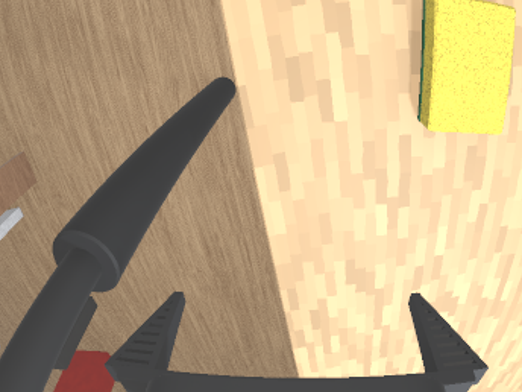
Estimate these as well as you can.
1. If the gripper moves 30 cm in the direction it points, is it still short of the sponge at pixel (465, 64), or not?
No
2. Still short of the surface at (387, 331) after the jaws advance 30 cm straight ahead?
No
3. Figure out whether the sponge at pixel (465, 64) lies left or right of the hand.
Right
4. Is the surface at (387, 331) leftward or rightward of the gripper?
Right
